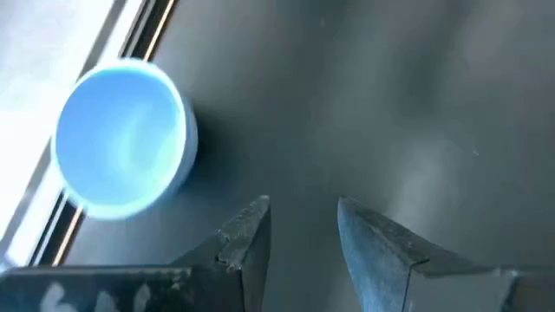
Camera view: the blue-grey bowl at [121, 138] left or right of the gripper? left
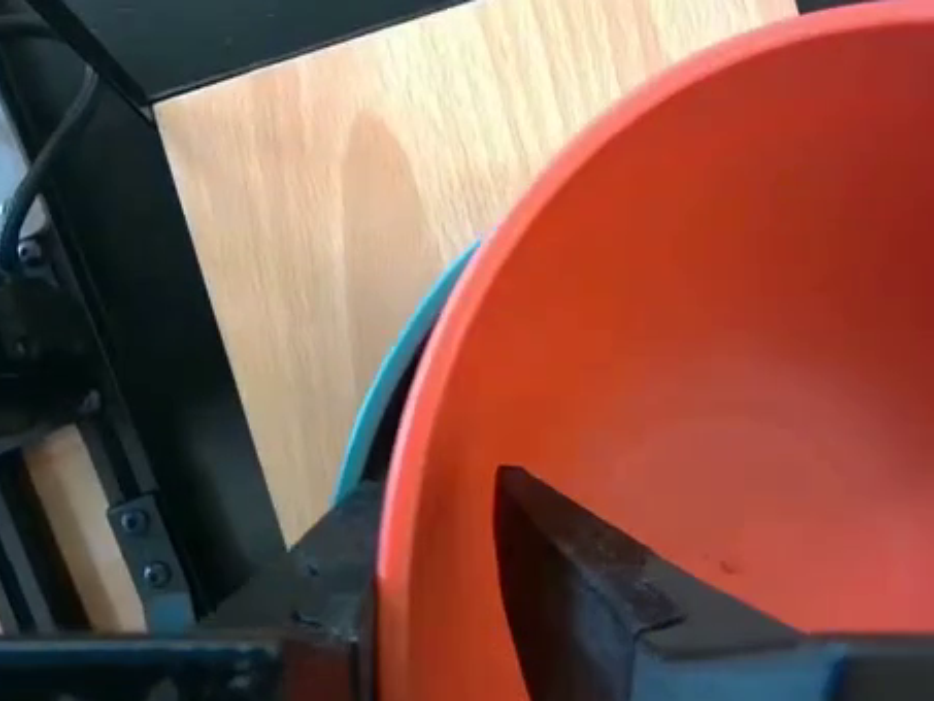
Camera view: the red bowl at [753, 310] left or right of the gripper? right
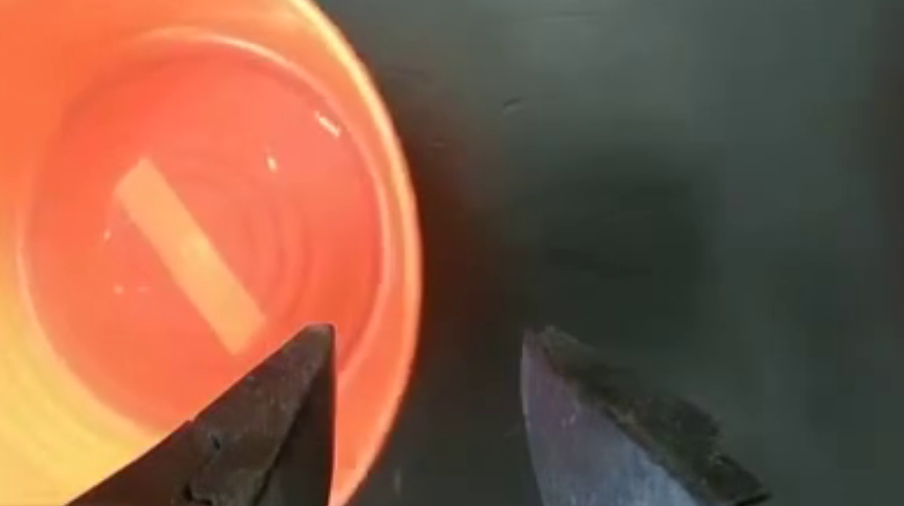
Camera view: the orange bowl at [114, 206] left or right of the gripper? left
